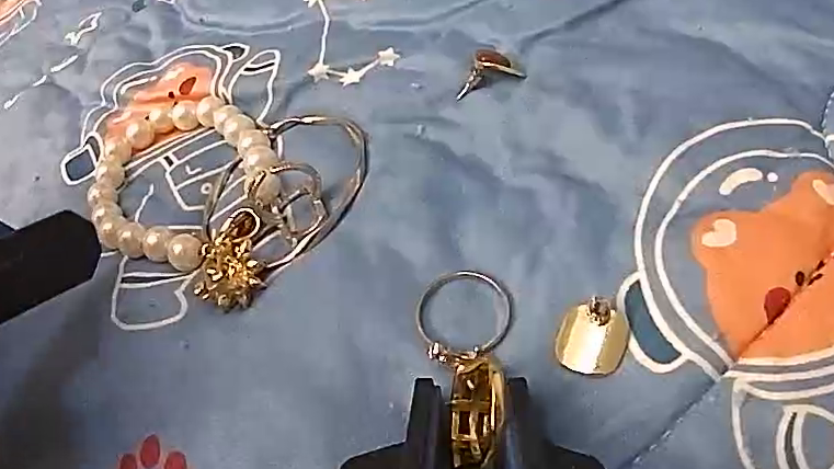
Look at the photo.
### If someone looks at this photo as it is, which side, right or left, should they search for the gold tag seen at (591, 340)?
right

### Suppose the picture is drawn on a screen starting at its top row. Which shows up first, the gold keychain charm or the gold tag seen at (591, 340)?
the gold tag

